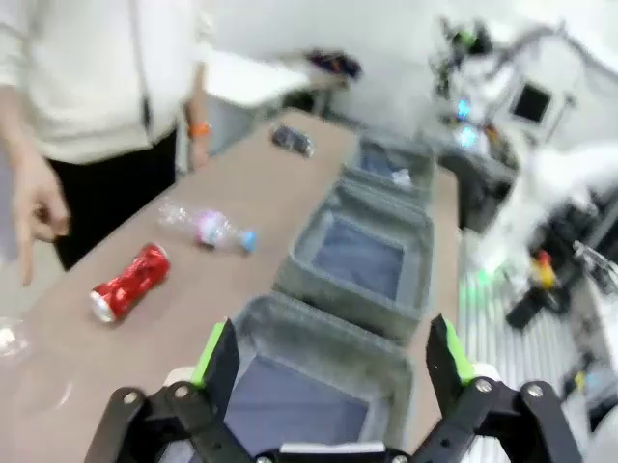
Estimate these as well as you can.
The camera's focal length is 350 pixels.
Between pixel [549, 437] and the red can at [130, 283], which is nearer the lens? Closer: pixel [549, 437]
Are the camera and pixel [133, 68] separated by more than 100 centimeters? Nope.
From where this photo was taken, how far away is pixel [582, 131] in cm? Maybe 269.9 centimeters.
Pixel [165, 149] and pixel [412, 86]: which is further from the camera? The farther one is pixel [412, 86].
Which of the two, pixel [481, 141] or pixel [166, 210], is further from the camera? The farther one is pixel [481, 141].
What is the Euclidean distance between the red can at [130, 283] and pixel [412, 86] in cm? approx 358.7 centimeters
